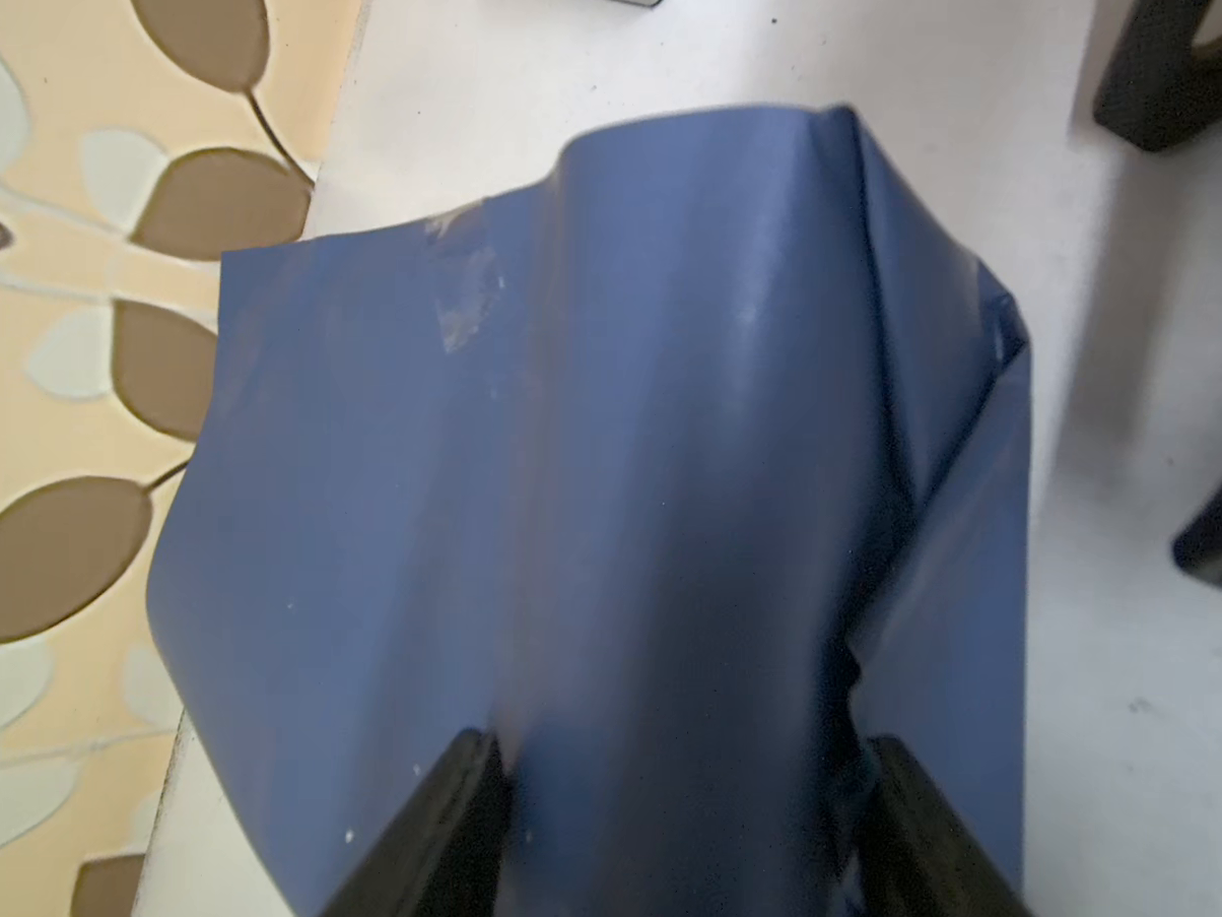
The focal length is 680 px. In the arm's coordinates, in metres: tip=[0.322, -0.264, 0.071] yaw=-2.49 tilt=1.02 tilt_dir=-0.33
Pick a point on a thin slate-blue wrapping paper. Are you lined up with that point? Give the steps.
Thin slate-blue wrapping paper: pixel (658, 506)
Where the gripper would land, going straight down: (885, 735)
Gap right in the picture ≈ 0.004 m
Gap up in the picture ≈ 0.035 m
Picture right, in the arm's axes = (cos(yaw), sin(yaw)) = (cos(-2.49), sin(-2.49)) = (-0.795, -0.606)
Picture up, in the arm's axes = (-sin(yaw), cos(yaw)) = (0.606, -0.795)
Move = gap right * picture right + gap up * picture up = 0.004 * (-0.795, -0.606) + 0.035 * (0.606, -0.795) = (0.018, -0.030) m
Target = tip + move = (0.322, -0.264) + (0.018, -0.030) = (0.340, -0.294) m
Distance to move = sqrt(0.018^2 + (-0.030)^2) = 0.035 m
Lined up (within 0.02 m)? 0.035 >= 0.02, so no
